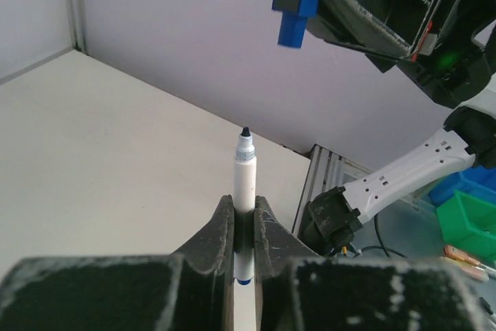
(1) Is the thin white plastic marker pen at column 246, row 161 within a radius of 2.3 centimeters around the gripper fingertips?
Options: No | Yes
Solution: No
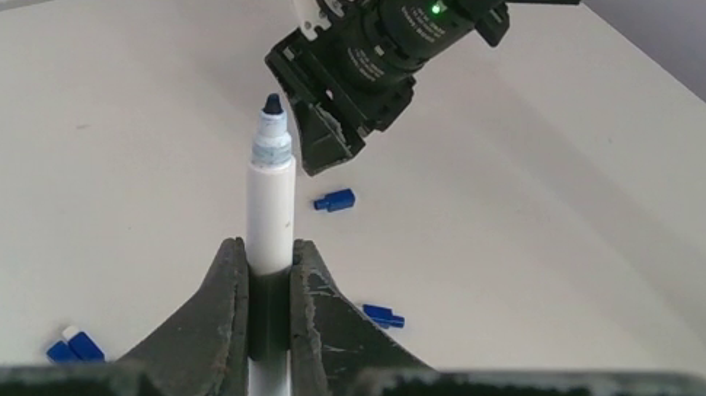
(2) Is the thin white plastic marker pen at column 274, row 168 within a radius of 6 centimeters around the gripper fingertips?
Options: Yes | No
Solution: Yes
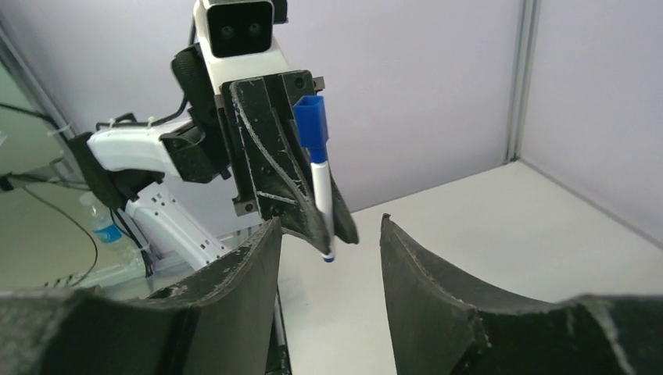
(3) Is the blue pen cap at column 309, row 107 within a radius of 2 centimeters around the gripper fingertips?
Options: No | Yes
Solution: No
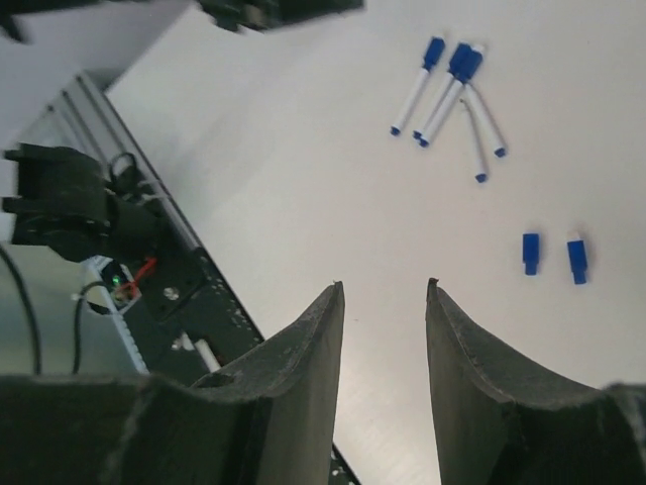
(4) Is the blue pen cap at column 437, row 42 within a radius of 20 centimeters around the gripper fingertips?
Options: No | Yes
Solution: No
